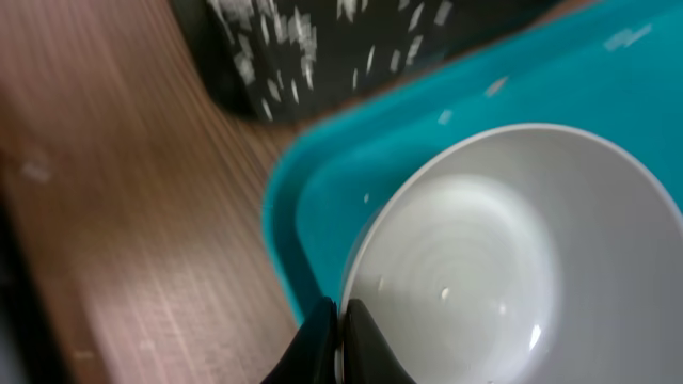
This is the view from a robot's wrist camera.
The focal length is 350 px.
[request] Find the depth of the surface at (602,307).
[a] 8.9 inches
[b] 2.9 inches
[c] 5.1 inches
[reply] c
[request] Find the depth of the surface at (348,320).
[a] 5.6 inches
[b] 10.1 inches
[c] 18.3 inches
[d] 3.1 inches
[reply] d
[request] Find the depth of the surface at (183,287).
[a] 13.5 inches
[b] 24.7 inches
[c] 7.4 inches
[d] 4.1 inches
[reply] c
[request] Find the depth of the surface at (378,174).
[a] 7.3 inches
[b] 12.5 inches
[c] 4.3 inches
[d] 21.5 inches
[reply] a
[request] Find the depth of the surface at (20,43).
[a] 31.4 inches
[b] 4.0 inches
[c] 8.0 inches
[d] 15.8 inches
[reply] c
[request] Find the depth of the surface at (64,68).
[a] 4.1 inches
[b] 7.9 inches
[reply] b
